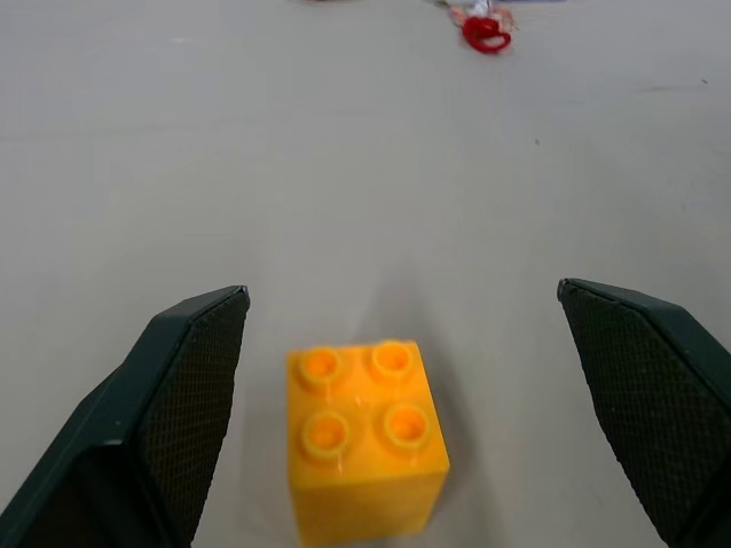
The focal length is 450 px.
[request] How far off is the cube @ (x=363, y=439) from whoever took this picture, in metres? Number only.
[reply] 0.097
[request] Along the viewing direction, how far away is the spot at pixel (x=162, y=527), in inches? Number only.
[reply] 2.4
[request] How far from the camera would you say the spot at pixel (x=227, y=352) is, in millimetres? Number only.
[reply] 93
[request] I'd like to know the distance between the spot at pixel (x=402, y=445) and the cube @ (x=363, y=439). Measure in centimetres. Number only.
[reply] 0.9
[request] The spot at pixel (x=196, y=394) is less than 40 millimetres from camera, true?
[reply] no
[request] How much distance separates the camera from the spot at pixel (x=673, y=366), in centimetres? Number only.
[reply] 6.6
